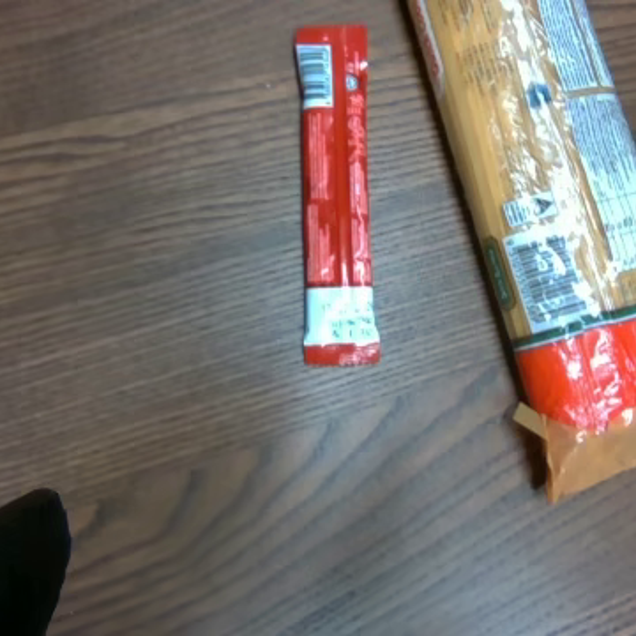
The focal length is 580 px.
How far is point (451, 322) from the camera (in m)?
0.265
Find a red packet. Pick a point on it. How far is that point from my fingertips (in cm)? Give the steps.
Where the fingertips would meet: pixel (356, 522), depth ≈ 9.5 cm
Red packet: pixel (343, 338), depth ≈ 25.0 cm
Forward = object depth - fingertip depth = 25.0 - 9.5 = 15.5 cm
Right of the fingertips ≈ -0.7 cm
Down from the fingertips ≈ -2.6 cm
Total distance = √(forward² + right² + down²) = √(15.5² + (-0.7)² + (-2.6)²) = 15.7 cm
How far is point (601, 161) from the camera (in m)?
0.251
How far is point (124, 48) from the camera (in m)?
0.257
